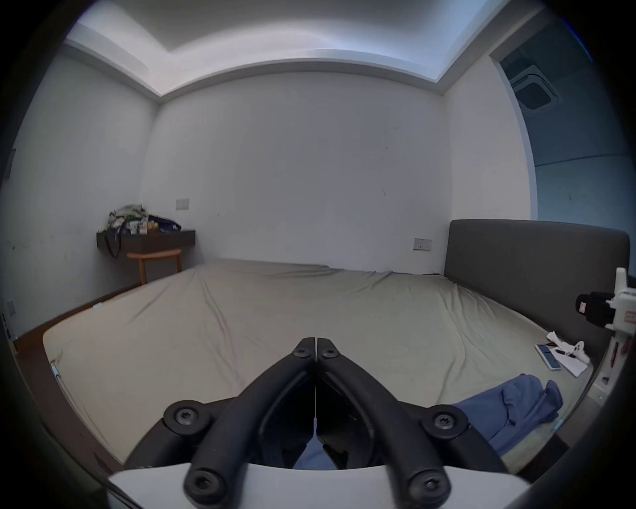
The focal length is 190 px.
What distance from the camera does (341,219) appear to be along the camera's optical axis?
4.732 feet

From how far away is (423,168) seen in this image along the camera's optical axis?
4.415ft

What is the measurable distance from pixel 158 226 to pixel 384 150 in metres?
1.932

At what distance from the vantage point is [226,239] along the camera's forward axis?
1497mm

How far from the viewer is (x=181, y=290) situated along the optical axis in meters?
0.750

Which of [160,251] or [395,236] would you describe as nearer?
[160,251]

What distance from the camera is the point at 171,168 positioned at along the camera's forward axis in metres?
1.399

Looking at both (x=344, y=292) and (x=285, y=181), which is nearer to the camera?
(x=344, y=292)

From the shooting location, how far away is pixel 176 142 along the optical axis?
1356mm

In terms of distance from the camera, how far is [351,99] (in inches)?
50.30

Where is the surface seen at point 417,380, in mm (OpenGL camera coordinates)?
(237, -301, -348)

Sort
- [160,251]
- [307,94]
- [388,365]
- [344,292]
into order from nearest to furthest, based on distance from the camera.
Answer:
[388,365] < [344,292] < [160,251] < [307,94]

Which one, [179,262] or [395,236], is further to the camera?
[395,236]

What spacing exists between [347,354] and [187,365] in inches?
16.34

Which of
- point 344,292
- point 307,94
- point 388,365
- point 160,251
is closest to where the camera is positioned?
point 388,365

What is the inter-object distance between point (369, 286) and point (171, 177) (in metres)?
2.053

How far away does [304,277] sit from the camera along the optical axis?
46.35 inches

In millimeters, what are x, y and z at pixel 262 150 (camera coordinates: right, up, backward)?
(-461, 876, -1372)

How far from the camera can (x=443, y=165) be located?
1.327 metres

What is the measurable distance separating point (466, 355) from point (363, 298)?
553 mm

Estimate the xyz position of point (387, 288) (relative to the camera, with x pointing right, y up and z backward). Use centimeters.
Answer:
(40.6, -19.6, -105.6)

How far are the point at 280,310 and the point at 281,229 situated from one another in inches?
34.93

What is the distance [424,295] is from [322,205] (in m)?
0.965
